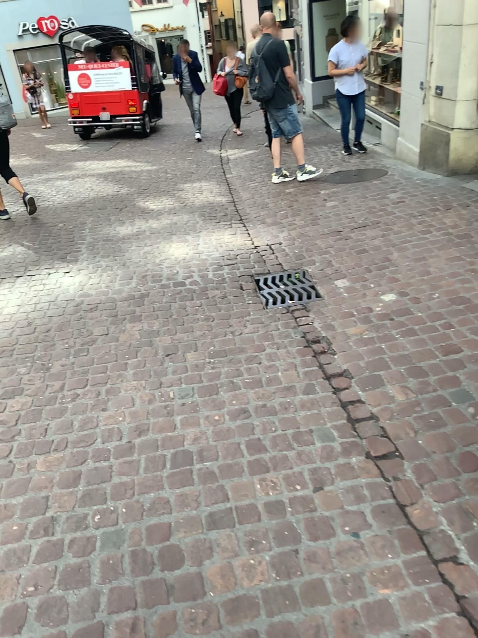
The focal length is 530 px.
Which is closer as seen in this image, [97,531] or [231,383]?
[97,531]

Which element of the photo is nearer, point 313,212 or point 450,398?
point 450,398

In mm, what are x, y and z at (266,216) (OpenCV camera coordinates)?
(257, -857, 4758)

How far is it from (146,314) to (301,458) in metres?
1.51

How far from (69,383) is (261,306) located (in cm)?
123

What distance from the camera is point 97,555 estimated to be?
1.69 metres

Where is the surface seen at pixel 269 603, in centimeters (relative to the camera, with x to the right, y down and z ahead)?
(9, 84, 153)

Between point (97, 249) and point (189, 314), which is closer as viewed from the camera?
point (189, 314)

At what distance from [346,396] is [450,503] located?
0.68m

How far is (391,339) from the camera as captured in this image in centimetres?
272

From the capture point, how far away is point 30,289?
3.64 meters

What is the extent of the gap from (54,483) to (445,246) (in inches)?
114

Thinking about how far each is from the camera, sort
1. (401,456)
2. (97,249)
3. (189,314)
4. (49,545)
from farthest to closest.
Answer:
(97,249), (189,314), (401,456), (49,545)

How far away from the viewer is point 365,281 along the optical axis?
3.36 meters

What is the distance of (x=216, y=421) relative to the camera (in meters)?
2.26

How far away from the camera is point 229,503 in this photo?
6.08 feet

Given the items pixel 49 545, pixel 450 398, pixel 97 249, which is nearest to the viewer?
pixel 49 545

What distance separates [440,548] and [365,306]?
5.32ft

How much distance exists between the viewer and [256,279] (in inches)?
142

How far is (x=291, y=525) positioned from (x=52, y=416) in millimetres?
1187

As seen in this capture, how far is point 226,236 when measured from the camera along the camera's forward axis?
173 inches

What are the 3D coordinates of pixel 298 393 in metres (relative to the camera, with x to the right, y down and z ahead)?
(0.28, 0.37, 2.40)

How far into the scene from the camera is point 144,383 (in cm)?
254
